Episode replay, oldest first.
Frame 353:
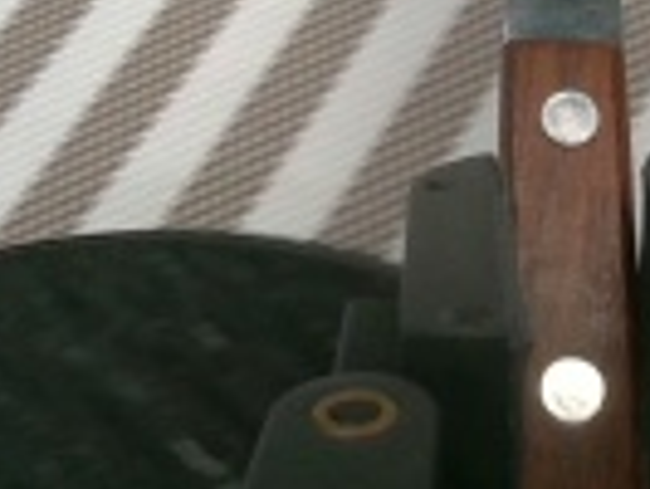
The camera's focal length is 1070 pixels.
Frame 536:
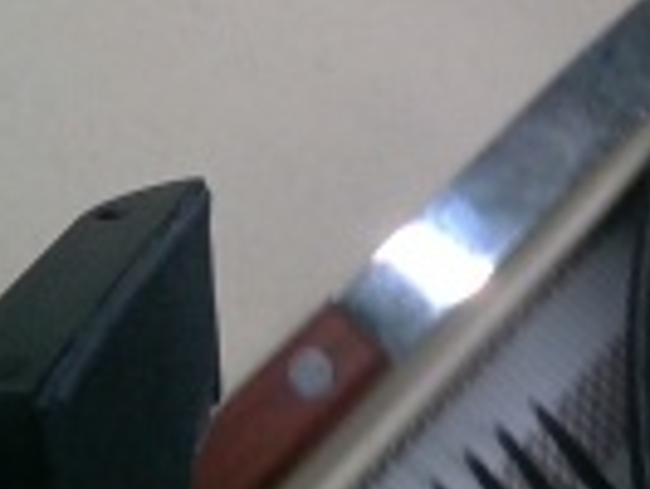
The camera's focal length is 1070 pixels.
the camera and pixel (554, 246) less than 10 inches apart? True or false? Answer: true
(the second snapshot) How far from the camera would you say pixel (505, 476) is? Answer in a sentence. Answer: Pixel (505, 476) is at a depth of 6.0 inches.
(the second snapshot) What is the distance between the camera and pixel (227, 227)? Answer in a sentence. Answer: Pixel (227, 227) appears at a camera distance of 6.9 inches.
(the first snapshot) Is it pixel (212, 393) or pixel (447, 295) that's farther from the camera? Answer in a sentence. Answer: From the camera's viewpoint, the farther of pixel (212, 393) and pixel (447, 295) is pixel (212, 393).
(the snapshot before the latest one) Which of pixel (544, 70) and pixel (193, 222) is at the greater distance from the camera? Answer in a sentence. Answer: From the camera's viewpoint, the farther of pixel (544, 70) and pixel (193, 222) is pixel (193, 222).
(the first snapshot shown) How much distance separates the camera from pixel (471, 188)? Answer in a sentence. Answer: The z-distance from the camera to pixel (471, 188) is 3.7 inches.
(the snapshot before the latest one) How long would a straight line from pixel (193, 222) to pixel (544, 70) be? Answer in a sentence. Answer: From pixel (193, 222) to pixel (544, 70) it is 3.2 inches.
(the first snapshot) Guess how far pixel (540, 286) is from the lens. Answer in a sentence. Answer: Seen from the camera, pixel (540, 286) lies at a depth of 3.6 inches.
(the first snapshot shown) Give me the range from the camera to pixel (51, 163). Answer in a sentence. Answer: The estimated depth of pixel (51, 163) from the camera is 7.0 inches.
